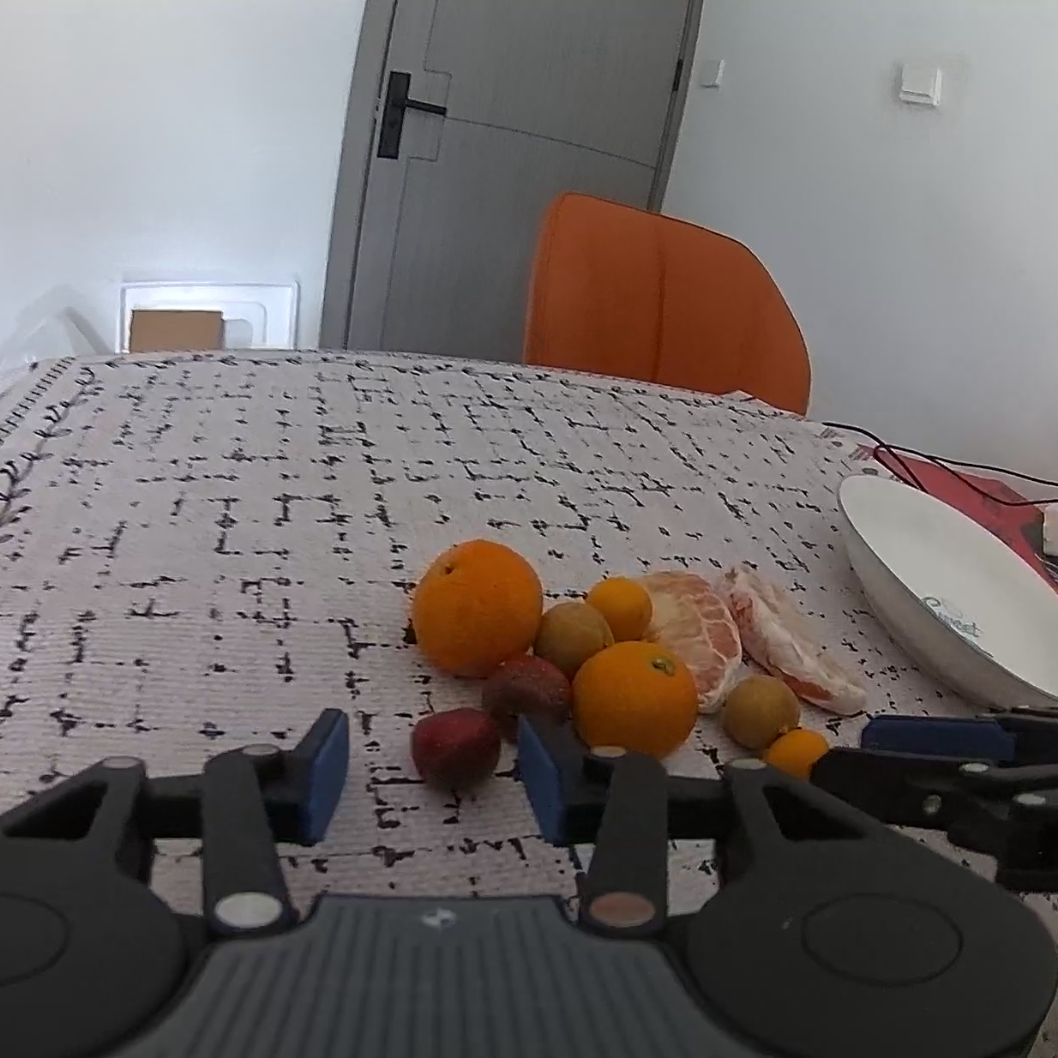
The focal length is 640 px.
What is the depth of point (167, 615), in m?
0.197
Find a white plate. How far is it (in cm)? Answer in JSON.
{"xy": [946, 586], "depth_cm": 30.6}
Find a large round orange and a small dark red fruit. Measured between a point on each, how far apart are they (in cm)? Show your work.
Large round orange: pixel (478, 601), depth: about 18.7 cm
Small dark red fruit: pixel (454, 748), depth: about 15.9 cm
Difference across the image: about 3.8 cm
Depth difference = 18.7 - 15.9 = 2.8 cm
Straight-line distance = sqrt(difference across the image^2 + depth difference^2) = sqrt(3.8^2 + 2.8^2) = 4.7 cm
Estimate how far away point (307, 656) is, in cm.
19.6
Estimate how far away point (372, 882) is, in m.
0.141
